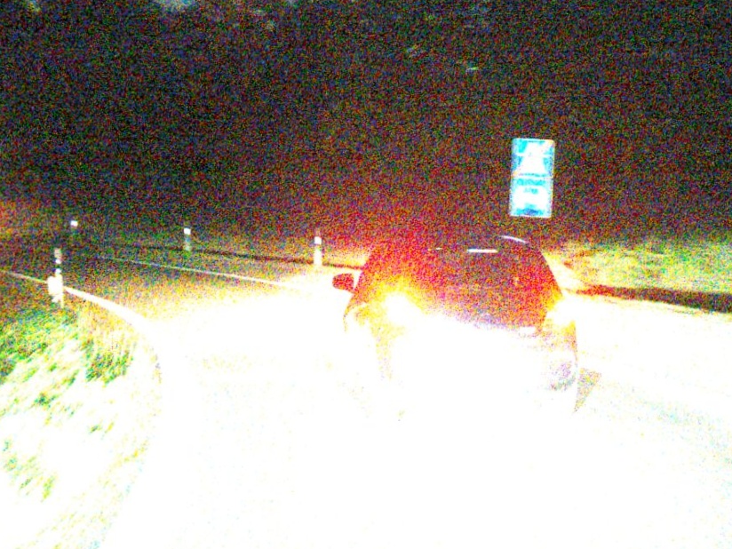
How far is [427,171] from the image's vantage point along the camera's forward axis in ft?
138

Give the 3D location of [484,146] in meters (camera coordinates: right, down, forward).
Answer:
(3.55, -3.69, 42.92)

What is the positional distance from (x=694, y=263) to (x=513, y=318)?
104 feet

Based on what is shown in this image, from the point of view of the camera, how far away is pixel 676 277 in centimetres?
3990

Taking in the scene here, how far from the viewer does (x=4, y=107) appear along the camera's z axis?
81206 mm

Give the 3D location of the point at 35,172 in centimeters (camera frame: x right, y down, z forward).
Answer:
(-1831, -543, 8185)

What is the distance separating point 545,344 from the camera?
10185 millimetres

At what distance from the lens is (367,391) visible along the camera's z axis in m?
12.7

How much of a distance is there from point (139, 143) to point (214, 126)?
4186mm

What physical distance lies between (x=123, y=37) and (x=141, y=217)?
11.0 metres

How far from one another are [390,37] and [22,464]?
3732 cm

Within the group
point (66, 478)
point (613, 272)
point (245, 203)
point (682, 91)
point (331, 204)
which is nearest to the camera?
point (66, 478)

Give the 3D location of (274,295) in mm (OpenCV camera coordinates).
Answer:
(-1876, 402, 29791)

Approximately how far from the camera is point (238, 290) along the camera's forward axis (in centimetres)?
3165

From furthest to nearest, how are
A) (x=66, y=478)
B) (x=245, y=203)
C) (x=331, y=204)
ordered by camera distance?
(x=245, y=203) → (x=331, y=204) → (x=66, y=478)

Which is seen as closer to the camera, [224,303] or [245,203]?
[224,303]

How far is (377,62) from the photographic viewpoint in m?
42.0

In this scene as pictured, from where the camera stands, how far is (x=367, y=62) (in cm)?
4201

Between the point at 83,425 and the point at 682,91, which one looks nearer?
the point at 83,425

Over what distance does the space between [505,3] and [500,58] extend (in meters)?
1.86

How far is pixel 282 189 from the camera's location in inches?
3017

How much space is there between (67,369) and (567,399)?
4051 millimetres

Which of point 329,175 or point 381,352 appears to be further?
point 329,175
